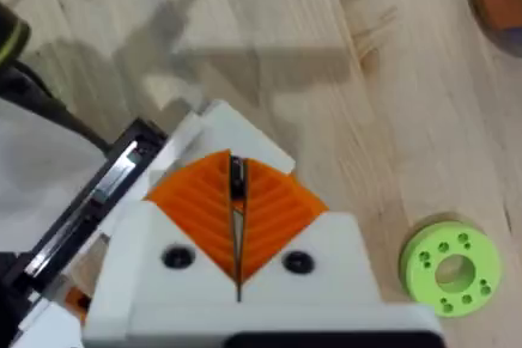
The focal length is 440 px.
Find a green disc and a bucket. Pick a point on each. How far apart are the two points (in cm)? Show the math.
Green disc: at (451, 244), depth ~ 39.5 cm
Bucket: at (520, 22), depth ~ 32.6 cm
Gap in the image plane ~ 18.4 cm
Depth gap = 39.5 - 32.6 = 6.9 cm
Straight-line distance = sqrt(gap in the image plane**2 + depth gap**2) = sqrt(18.4**2 + 6.9**2) = 19.7 cm
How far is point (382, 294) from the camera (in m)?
0.424
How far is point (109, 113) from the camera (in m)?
0.392
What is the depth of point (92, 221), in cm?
20.7
